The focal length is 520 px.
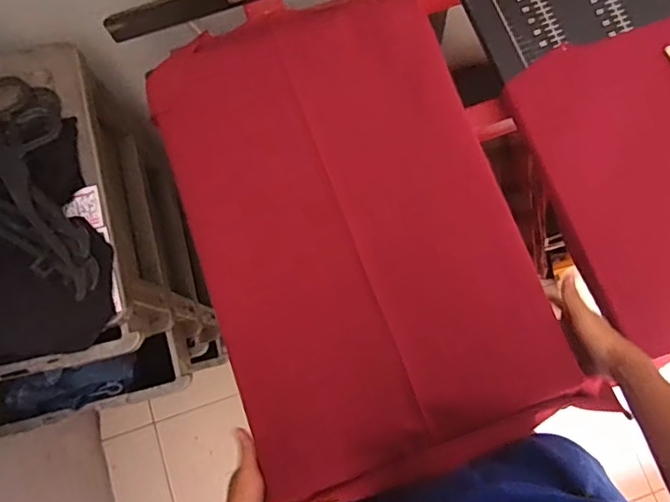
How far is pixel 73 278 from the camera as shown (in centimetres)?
69.8

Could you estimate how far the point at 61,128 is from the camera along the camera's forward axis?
2.598 feet

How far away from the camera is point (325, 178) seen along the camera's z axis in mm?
706

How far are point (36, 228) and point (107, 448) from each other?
1.068 metres

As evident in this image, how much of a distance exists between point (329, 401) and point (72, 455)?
1137mm

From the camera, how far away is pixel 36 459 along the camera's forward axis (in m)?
1.359

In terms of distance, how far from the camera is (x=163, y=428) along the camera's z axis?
156.8 cm

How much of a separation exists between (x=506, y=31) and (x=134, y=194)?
2.260 ft

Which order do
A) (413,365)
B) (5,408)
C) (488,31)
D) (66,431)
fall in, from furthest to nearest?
(66,431) > (5,408) > (488,31) > (413,365)

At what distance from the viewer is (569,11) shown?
30.36 inches

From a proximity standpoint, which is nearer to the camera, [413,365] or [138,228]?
[413,365]

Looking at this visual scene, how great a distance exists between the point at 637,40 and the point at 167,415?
1486 millimetres

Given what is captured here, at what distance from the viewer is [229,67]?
0.760m

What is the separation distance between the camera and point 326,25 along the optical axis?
0.771 m

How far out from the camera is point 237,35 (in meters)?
0.781

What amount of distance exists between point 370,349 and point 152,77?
19.54 inches

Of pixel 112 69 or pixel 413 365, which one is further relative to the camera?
pixel 112 69

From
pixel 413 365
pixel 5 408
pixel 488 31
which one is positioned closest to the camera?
pixel 413 365

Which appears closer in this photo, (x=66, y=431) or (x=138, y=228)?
(x=138, y=228)

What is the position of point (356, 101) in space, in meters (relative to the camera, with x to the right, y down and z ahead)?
(0.032, -0.211, 0.737)

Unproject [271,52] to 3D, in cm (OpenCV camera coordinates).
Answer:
(-8.8, -28.1, 75.0)

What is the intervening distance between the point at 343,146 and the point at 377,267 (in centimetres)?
17.9

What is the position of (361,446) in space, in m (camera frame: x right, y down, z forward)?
(0.033, 0.232, 0.616)
